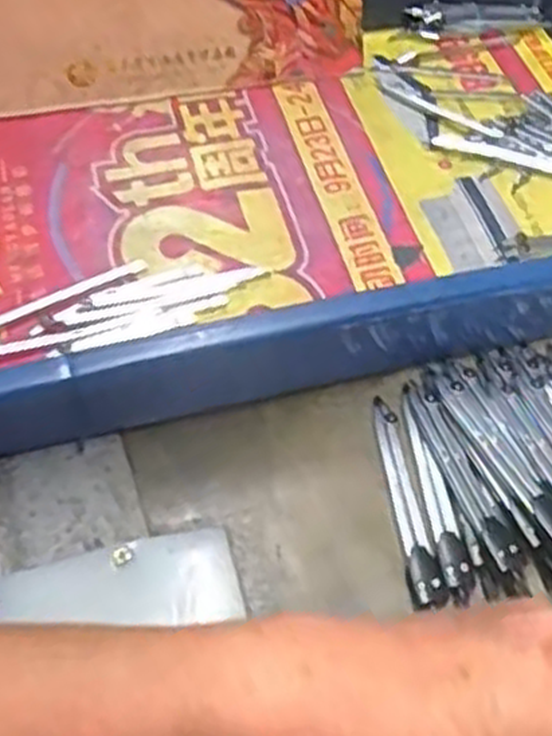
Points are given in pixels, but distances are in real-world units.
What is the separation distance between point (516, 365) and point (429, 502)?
0.082 metres

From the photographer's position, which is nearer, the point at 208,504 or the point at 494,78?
the point at 208,504

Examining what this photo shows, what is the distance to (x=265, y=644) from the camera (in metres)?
0.290

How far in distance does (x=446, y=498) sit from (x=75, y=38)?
320 millimetres

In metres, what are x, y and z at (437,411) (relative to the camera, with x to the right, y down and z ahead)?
(0.075, 0.020, 0.430)

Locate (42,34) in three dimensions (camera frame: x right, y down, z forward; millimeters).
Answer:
(-130, -185, 498)

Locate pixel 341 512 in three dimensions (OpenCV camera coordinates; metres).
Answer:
(0.029, 0.062, 0.414)

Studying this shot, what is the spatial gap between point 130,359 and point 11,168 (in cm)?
19.2

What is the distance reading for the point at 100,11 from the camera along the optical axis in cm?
50.0

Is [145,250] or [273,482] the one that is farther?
[145,250]

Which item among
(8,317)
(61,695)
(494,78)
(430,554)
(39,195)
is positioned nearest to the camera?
(61,695)

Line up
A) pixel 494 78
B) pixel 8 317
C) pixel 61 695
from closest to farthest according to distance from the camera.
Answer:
pixel 61 695
pixel 8 317
pixel 494 78

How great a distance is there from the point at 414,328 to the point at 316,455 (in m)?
0.077

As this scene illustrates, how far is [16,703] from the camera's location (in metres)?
0.280

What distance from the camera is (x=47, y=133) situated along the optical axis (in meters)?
0.518

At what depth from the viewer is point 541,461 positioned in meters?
0.404

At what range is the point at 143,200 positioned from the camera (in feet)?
1.638

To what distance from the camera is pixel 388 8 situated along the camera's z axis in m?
0.571

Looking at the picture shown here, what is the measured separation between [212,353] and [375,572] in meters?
0.116

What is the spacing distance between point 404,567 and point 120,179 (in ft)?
0.841

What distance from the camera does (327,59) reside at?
550 mm

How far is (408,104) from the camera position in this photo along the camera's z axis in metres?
0.545

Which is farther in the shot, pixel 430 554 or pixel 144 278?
pixel 144 278
